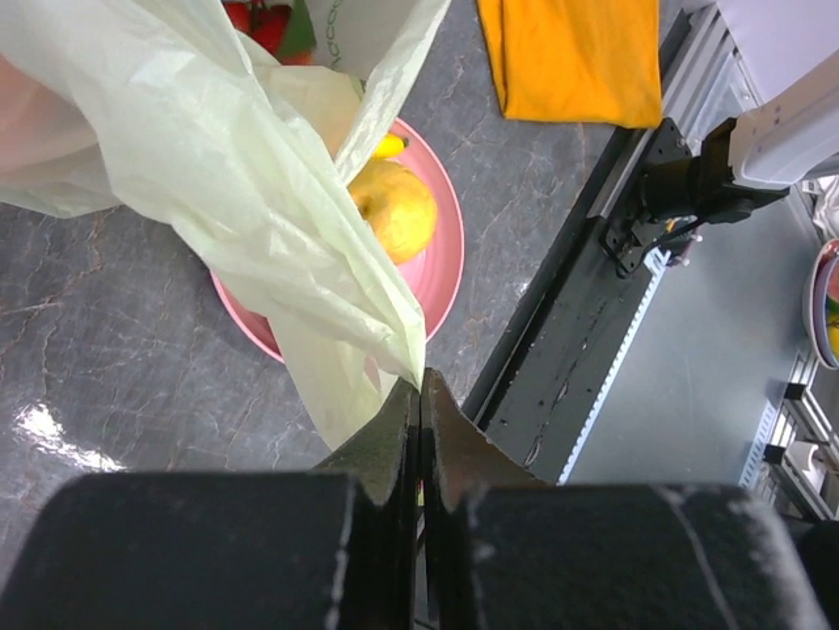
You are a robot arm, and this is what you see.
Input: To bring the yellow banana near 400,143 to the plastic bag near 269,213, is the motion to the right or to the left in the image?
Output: left
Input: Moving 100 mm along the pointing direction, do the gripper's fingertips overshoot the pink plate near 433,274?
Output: no
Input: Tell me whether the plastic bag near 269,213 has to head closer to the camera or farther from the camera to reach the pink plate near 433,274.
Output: farther
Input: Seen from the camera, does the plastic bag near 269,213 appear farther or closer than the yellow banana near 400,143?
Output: closer
